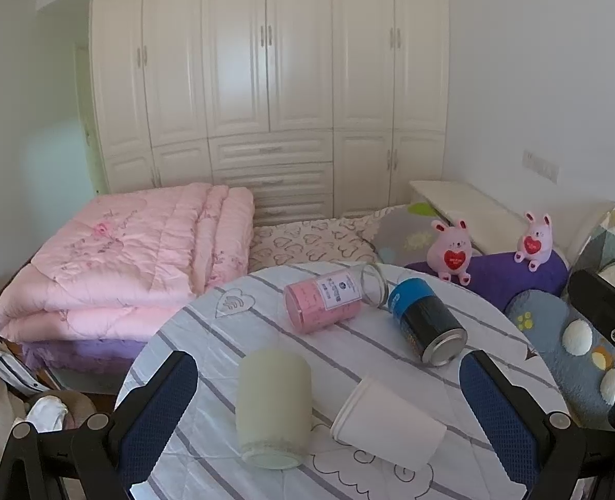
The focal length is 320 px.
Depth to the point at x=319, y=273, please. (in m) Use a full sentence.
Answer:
Along the camera's viewing axis, the point at x=319, y=273 is 0.537 m out.
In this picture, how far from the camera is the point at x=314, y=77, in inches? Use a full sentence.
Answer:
Along the camera's viewing axis, the point at x=314, y=77 is 68.1 in out.
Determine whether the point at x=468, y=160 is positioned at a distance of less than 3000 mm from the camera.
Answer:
Yes.
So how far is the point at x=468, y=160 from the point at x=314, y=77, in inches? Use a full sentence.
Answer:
The Euclidean distance from the point at x=468, y=160 to the point at x=314, y=77 measures 41.7 in.
